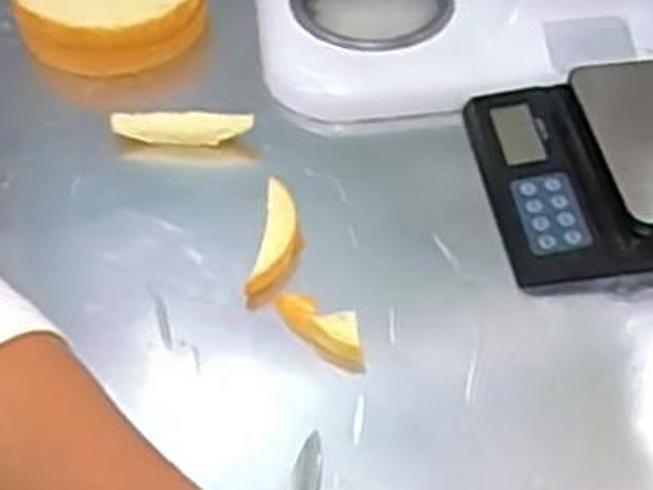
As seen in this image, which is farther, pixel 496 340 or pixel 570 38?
pixel 570 38

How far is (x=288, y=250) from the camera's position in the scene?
0.688 meters

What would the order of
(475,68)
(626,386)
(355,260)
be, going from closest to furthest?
(626,386) < (355,260) < (475,68)

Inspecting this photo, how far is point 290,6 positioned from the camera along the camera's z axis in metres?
0.836

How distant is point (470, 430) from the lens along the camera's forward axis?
0.629 meters

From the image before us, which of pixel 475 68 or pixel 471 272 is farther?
pixel 475 68

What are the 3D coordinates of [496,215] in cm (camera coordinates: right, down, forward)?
(12.1, -2.1, 70.6)

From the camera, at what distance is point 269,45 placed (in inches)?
32.38

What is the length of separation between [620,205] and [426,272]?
5.50 inches

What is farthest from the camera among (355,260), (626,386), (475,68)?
(475,68)

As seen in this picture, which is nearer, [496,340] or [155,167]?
[496,340]

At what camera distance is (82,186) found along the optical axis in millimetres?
751

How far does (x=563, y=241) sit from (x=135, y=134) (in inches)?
13.00

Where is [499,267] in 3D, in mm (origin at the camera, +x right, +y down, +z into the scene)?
(118, 15, 679)

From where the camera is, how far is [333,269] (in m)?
0.699

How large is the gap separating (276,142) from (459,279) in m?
0.193

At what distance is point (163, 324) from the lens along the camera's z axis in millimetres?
664

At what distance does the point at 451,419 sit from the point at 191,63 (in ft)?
1.289

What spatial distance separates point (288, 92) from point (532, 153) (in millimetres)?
198

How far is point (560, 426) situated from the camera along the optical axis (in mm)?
624

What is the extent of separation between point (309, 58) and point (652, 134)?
0.890 ft

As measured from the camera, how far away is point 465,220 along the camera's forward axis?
709 millimetres

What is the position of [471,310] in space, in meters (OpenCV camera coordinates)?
(0.098, 0.044, 0.668)
